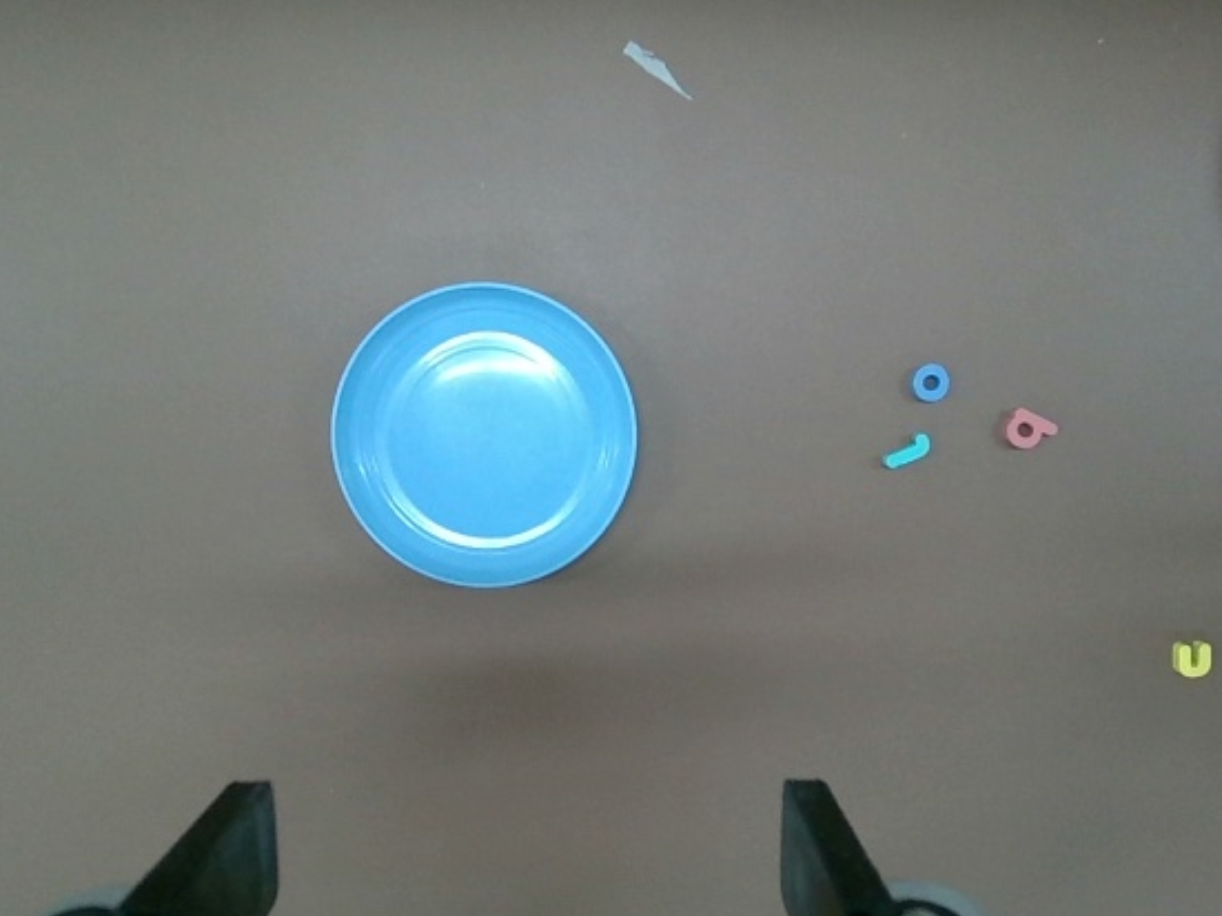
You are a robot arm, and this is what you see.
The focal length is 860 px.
[request] Tell me if the blue plate is wider than 50 centimetres.
Options: No | Yes
[reply] No
[request] What depth would a depth sensor at the camera report for the blue plate?
Options: 27.4 centimetres | 57.5 centimetres | 13.1 centimetres | 6.2 centimetres
[reply] 57.5 centimetres
